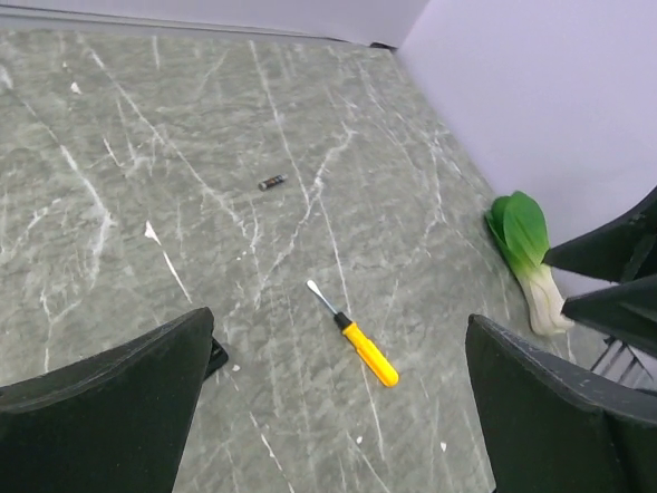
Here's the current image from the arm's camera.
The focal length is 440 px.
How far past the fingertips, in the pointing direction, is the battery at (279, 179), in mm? 362
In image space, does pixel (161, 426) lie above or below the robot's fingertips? below
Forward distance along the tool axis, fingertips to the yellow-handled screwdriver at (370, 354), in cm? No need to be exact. 15
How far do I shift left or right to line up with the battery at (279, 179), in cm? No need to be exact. left: 10
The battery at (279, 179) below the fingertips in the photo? no
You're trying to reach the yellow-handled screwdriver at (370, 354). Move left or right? right
